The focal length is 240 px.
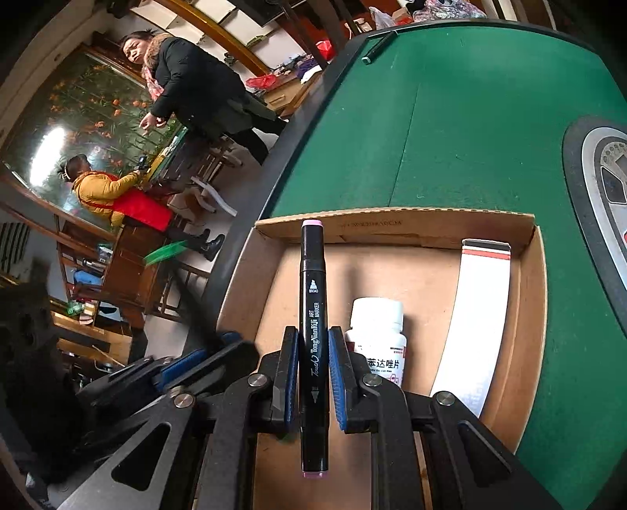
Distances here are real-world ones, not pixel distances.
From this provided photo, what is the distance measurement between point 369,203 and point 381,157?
48mm

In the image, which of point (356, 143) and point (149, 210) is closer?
point (356, 143)

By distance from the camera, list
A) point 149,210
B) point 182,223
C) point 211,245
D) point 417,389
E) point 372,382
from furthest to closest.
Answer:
1. point 182,223
2. point 211,245
3. point 149,210
4. point 417,389
5. point 372,382

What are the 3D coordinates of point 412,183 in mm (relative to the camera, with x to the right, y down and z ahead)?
(76, -65, 159)

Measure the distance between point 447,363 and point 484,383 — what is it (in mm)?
19

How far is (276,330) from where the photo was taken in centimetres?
18.4

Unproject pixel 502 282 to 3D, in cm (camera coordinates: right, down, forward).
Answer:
(8.3, 0.5, 8.0)

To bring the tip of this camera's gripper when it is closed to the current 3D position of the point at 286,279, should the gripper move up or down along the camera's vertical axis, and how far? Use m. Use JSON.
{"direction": "up", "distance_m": 0.030}

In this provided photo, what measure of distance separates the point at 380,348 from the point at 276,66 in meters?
2.886

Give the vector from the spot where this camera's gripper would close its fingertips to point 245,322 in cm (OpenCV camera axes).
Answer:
(-5.4, 0.6, 6.1)

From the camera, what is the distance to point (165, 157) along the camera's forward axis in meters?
1.258

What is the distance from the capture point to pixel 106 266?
191.8 cm

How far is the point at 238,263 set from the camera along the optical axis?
18.7 cm

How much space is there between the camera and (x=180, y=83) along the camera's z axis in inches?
29.01

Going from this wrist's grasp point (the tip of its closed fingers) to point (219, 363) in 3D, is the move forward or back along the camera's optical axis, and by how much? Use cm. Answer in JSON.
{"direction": "back", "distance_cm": 2.1}

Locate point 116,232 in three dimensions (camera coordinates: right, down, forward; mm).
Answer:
(-2112, -426, 1988)

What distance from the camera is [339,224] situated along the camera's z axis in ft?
0.498

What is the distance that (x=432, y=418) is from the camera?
0.058 meters

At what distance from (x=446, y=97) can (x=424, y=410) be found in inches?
10.08

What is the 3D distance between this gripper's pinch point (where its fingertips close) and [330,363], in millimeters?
31

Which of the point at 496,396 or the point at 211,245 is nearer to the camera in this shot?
the point at 496,396

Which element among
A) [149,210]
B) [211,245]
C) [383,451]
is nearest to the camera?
[383,451]

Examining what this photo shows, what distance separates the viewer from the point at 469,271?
3.61 inches

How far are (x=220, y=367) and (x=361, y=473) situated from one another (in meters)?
0.105

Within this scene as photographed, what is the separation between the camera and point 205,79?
2.671 ft

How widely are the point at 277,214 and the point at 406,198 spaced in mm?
131

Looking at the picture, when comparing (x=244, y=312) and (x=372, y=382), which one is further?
(x=244, y=312)
